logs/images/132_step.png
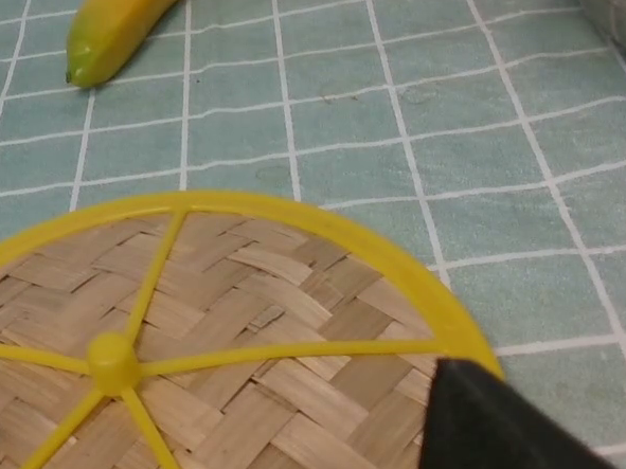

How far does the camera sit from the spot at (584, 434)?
about 26.2 cm
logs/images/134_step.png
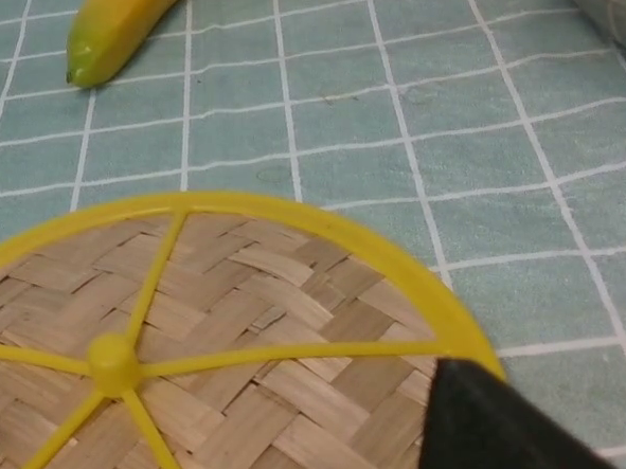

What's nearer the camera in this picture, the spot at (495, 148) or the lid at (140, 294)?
the lid at (140, 294)
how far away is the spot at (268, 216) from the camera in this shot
about 32.7 cm
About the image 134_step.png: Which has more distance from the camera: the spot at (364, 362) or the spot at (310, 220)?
the spot at (310, 220)
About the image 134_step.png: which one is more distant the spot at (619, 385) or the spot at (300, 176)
the spot at (300, 176)
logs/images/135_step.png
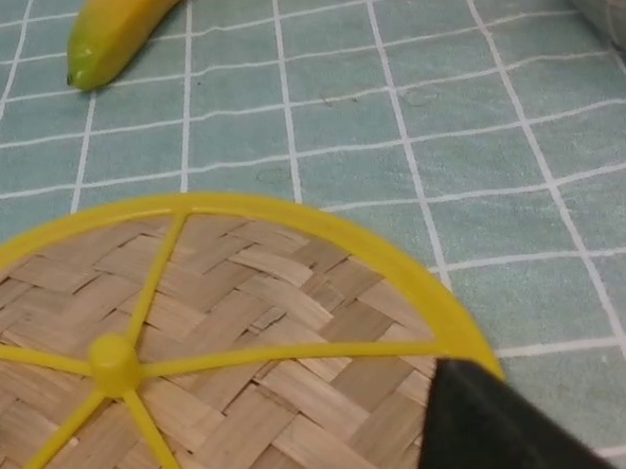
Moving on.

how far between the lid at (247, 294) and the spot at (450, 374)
about 19.3 cm
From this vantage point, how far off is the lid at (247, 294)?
about 30.2 cm
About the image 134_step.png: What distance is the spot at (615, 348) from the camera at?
about 28.1 cm
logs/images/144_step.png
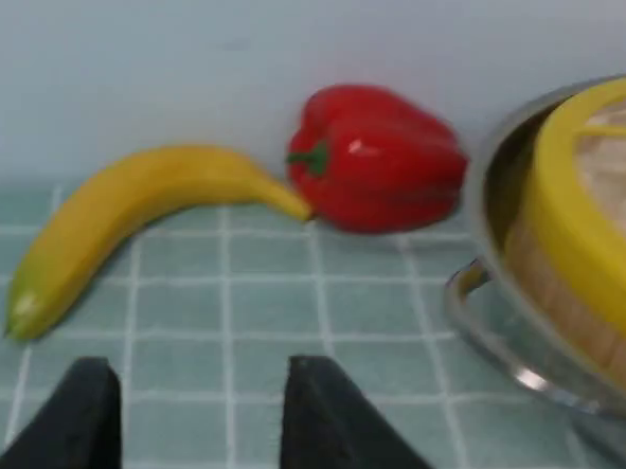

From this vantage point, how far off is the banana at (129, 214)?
about 44.1 cm
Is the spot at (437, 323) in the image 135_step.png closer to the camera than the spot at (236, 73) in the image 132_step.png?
yep
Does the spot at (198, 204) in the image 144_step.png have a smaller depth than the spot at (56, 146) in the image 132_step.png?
nope
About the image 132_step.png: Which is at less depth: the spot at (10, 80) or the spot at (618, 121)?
the spot at (618, 121)
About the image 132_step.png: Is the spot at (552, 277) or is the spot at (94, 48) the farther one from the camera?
the spot at (94, 48)
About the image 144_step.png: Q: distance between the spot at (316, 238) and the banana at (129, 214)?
about 9.1 cm
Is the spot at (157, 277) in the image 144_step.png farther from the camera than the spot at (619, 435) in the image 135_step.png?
yep
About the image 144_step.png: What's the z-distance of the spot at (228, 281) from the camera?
about 43.9 cm
